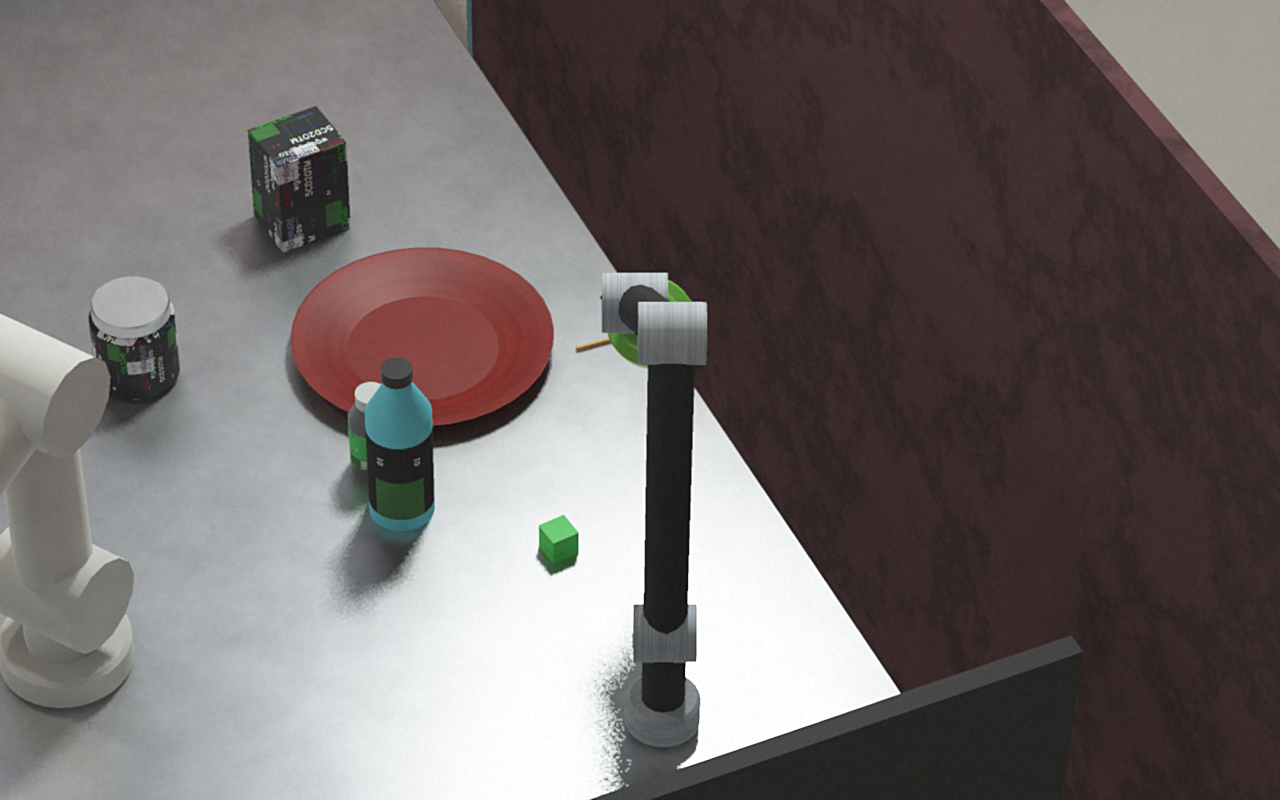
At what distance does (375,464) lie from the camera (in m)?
3.615

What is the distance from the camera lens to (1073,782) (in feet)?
12.618

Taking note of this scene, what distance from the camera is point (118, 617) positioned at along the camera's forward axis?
3.482m

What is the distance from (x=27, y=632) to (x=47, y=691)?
0.187 feet

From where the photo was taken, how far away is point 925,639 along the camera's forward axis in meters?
4.112

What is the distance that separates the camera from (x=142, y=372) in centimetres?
375.9

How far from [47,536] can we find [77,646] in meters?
0.121

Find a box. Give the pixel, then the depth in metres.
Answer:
(299, 178), 3.899 metres

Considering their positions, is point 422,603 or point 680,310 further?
point 422,603

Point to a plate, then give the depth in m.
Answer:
(429,322), 3.874 m

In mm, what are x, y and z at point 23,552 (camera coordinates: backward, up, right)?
(-3393, -136, -549)

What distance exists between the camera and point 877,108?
3.823 m

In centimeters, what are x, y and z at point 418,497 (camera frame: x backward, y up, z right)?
(-364.1, -9.3, -21.2)

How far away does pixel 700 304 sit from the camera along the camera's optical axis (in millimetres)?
3201

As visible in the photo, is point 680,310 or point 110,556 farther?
point 110,556

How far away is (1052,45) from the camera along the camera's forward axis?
341.5 centimetres

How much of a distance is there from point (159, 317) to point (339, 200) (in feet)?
0.971

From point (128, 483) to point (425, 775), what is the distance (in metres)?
0.478

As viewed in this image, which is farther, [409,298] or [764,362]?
[764,362]
